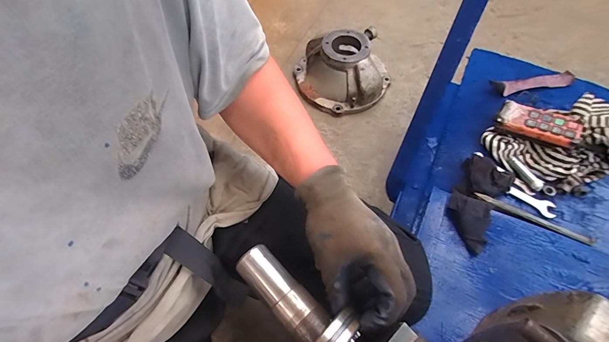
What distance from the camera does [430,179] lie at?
709 mm

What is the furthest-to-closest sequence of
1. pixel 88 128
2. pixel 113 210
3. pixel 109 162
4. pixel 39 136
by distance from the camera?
pixel 113 210 > pixel 109 162 > pixel 88 128 > pixel 39 136

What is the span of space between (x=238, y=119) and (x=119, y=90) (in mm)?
190

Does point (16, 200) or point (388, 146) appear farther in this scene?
point (388, 146)

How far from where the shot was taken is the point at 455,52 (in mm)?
599

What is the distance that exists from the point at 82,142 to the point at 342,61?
35.37 inches

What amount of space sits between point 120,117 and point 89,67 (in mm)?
39

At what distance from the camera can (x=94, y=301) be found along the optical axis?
0.27m

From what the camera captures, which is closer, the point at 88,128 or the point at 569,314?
the point at 88,128

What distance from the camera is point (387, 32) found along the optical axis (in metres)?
1.27

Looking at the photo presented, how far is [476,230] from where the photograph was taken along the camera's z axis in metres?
0.63

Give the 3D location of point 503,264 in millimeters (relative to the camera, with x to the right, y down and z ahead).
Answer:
(382, 180, 608)

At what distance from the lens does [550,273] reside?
1.940 feet

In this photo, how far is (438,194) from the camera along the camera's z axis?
2.186 ft

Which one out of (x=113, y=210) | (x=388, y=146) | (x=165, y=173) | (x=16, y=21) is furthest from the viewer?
(x=388, y=146)

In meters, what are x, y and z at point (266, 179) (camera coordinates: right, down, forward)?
(-0.057, 0.013, 0.476)

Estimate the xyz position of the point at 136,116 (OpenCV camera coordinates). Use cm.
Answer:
(-12.4, -4.0, 23.4)

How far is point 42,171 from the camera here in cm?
18.9

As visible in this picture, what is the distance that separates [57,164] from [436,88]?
0.64 metres

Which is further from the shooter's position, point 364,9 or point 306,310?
point 364,9

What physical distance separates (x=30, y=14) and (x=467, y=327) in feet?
2.25

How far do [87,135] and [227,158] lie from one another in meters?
0.28

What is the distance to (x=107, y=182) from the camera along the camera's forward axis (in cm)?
23.2
